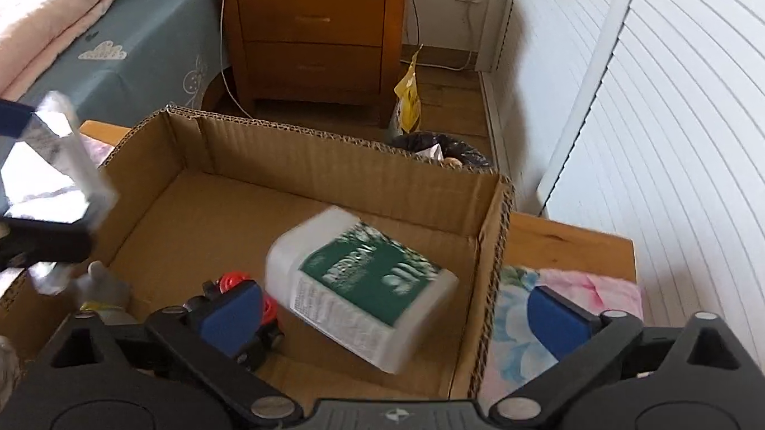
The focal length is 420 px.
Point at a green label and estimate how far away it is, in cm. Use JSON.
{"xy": [364, 283], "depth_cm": 20.4}
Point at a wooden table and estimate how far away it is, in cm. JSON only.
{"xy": [572, 240], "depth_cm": 30.0}
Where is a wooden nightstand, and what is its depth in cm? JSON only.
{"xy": [315, 30], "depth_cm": 98.3}
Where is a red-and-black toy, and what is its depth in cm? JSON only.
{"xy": [242, 304], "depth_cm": 10.9}
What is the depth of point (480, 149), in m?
1.204
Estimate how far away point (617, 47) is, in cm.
49.9
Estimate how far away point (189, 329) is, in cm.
7.7
